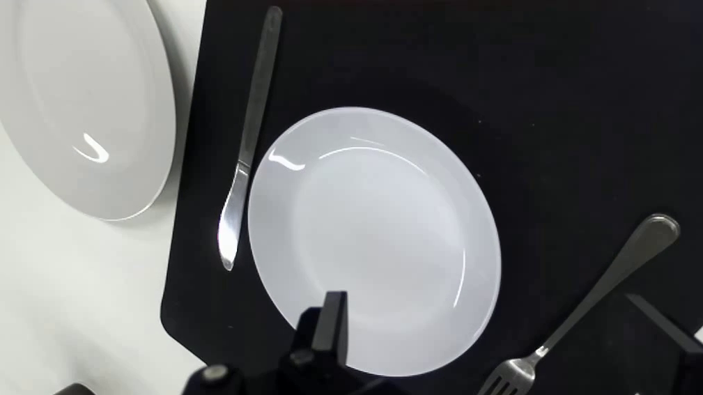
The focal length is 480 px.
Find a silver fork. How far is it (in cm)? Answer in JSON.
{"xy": [592, 297], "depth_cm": 28.0}
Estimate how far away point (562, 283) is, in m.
0.288
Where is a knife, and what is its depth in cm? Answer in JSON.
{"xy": [251, 126], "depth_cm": 34.9}
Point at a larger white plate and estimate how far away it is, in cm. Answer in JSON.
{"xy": [89, 104], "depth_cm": 41.5}
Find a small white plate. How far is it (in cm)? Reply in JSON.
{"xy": [375, 236], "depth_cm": 32.9}
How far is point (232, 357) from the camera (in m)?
0.457
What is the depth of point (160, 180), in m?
0.388
